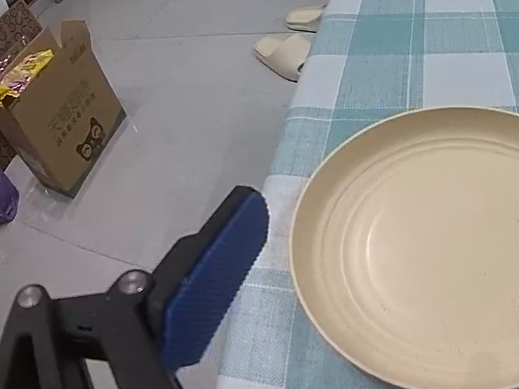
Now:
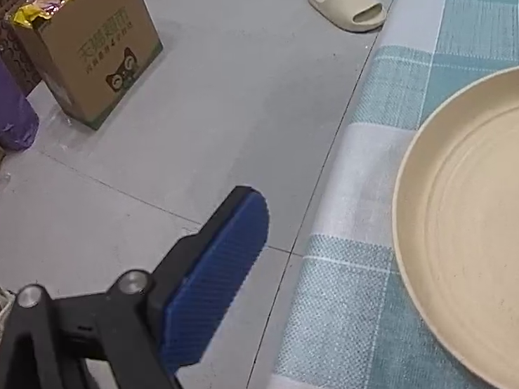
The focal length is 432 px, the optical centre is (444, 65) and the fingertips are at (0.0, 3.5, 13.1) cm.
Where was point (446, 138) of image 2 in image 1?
[336, 182]
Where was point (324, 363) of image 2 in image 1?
[253, 363]
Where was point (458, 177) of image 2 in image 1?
[347, 213]
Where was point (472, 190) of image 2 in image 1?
[358, 222]
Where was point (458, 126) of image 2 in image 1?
[347, 171]
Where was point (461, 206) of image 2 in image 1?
[349, 235]
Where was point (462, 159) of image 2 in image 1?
[349, 197]
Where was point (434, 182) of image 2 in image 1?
[326, 218]
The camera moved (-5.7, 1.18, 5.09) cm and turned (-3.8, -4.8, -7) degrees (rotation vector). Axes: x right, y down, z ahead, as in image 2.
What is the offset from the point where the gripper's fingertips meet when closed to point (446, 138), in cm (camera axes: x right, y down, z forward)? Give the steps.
In image 1: (336, 182)
Lens distortion: too large to triangulate
Depth by eye ≈ 22.5 cm
Right of the camera = (x - centre x) · depth / focal length = (446 - 444) · 22.5 / 432 = 0.1 cm
Down from the camera = (y - centre y) · depth / focal length = (138 - 65) · 22.5 / 432 = 3.8 cm
From the fingertips = (right, down, depth) - fingertips = (0.1, 3.8, 22.5) - (0.0, 3.5, 13.1) = (0.1, 0.3, 9.4) cm
Is that point where the fingertips would close? no
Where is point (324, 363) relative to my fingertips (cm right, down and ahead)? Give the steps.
In image 1: (253, 363)
Lens distortion: too large to triangulate
Depth by eye ≈ 14.8 cm
Right of the camera ≈ -5.2 cm
Down from the camera ≈ 12.8 cm
From the fingertips = (right, down, depth) - fingertips = (-5.2, 12.8, 14.8) - (0.0, 3.5, 13.1) = (-5.2, 9.3, 1.7) cm
Is that point where the fingertips would close? no
